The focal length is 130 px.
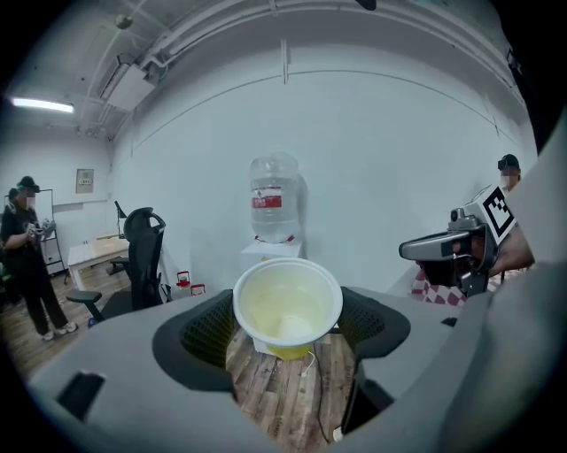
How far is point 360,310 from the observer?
0.192ft

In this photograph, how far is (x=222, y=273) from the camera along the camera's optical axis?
100.7cm

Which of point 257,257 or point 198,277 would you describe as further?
point 198,277

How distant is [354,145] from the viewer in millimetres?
718

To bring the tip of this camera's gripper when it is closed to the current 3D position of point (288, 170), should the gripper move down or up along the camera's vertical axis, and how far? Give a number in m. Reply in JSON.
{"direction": "up", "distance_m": 0.334}

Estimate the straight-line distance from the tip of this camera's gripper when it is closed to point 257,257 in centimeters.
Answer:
53.7

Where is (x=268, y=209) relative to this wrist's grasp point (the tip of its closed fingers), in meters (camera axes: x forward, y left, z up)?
(0.512, 0.082, 0.136)

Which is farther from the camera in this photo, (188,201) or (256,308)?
(188,201)

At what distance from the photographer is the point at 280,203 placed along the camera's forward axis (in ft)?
2.054

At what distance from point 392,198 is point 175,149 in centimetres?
184.1

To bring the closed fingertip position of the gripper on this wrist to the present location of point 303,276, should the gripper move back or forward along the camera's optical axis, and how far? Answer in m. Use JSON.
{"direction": "back", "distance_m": 0.021}

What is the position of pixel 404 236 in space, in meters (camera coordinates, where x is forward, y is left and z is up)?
(0.724, -0.807, -0.068)

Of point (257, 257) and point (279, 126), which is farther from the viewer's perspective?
point (279, 126)

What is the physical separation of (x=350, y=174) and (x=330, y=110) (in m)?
0.481

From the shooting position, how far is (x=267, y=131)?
0.804 meters

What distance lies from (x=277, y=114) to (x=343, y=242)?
38.90 inches

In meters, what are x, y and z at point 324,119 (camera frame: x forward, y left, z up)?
(0.727, -0.265, 0.709)

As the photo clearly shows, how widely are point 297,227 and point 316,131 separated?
0.643 m

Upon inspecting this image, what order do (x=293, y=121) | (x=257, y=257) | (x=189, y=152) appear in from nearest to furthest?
(x=257, y=257)
(x=293, y=121)
(x=189, y=152)

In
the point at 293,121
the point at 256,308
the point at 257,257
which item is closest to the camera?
the point at 256,308

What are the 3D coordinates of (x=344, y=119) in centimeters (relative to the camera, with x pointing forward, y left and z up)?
(70.2, -39.5, 71.7)

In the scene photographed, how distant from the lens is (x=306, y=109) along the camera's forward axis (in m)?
0.737

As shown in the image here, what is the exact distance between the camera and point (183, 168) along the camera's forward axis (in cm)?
96.4

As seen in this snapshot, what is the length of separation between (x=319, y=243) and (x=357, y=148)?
66.6 centimetres

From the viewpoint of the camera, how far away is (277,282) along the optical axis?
0.292ft

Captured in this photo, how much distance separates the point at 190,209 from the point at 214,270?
1.837 feet

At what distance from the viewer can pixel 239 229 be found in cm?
92.5
